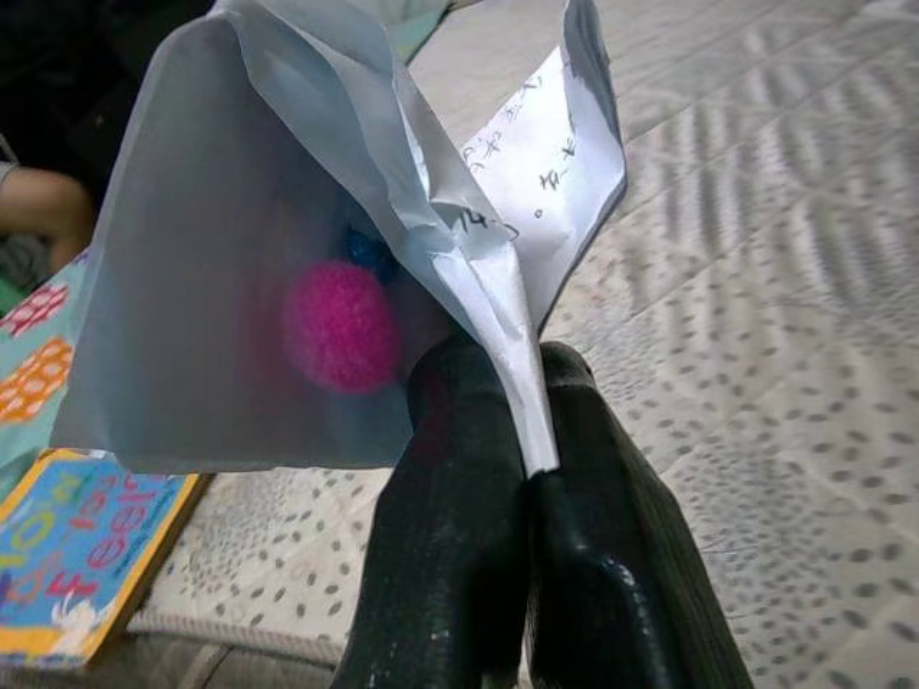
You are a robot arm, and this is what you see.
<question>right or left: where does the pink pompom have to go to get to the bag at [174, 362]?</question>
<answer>left</answer>
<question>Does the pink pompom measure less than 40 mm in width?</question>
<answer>yep</answer>
